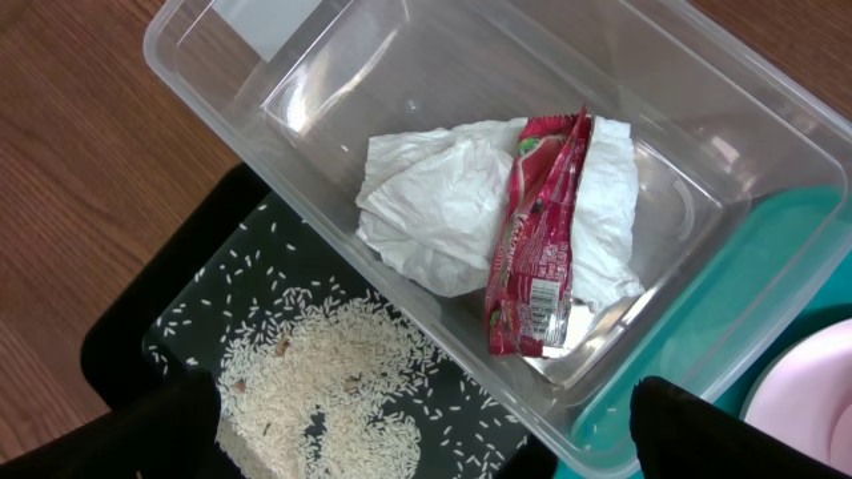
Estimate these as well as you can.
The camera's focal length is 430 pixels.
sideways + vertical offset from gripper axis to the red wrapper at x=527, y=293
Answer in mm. Right 56 mm; down 59 mm
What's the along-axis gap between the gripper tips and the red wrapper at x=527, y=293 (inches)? Roughly 5.2 in
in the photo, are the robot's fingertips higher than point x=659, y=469 Yes
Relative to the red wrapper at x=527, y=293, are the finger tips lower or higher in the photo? Lower
